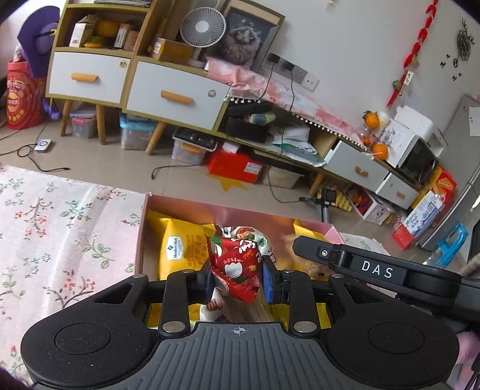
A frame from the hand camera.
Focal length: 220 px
The camera depth at the floral cloth at column 69, row 235 is 17.4 cm.
The red box at column 237, row 165 has a width of 13.0 cm.
The estimated depth of the red box at column 237, row 165 from the camera is 98.4 cm.
Based on the photo, the length of the red box at column 237, row 165 is estimated at 23.6 cm.
